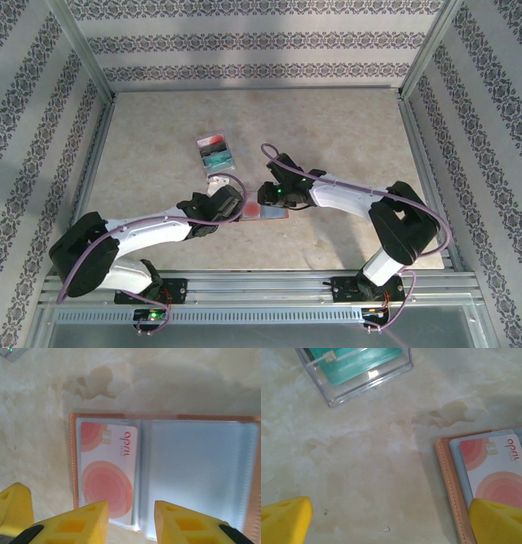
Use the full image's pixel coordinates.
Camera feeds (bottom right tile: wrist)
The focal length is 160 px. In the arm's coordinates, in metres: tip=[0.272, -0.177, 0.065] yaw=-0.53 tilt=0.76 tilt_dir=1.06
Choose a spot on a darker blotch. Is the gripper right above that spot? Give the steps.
Darker blotch: pixel (452, 413)
Going straight down, the gripper lands at: (390, 503)
Offset right in the image ~ 0.064 m
Offset up in the image ~ 0.089 m
Image right, in the arm's axes = (cos(yaw), sin(yaw)) = (cos(-0.53), sin(-0.53)) = (0.863, -0.506)
Image up, in the arm's axes = (-sin(yaw), cos(yaw)) = (0.506, 0.863)
Move = offset right * image right + offset up * image up = 0.064 * (0.863, -0.506) + 0.089 * (0.506, 0.863) = (0.100, 0.044) m
Goal = tip + move = (0.272, -0.177) + (0.100, 0.044) = (0.372, -0.133) m
Length of the move = sqrt(0.100**2 + 0.044**2) = 0.109 m
Lined up (within 0.02 m)? 0.109 >= 0.02, so no
